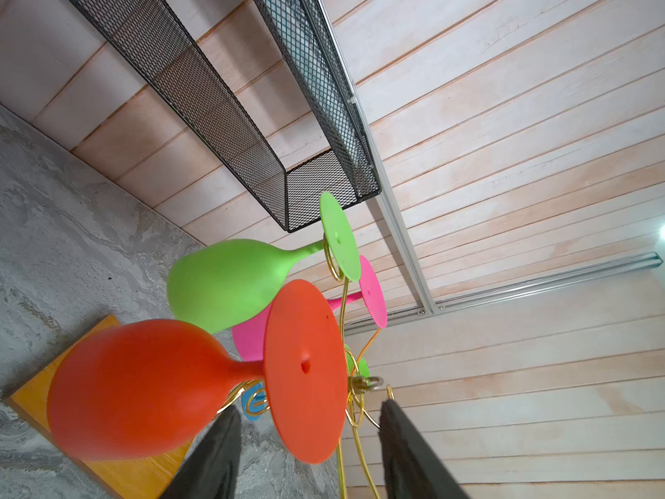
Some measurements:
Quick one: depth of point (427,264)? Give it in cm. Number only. 80.0
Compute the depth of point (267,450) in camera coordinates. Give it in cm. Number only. 56.3
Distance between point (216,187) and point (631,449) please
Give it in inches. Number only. 42.3
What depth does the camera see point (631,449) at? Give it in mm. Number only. 700
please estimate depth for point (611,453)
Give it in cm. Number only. 70.8
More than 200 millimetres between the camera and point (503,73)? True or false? true
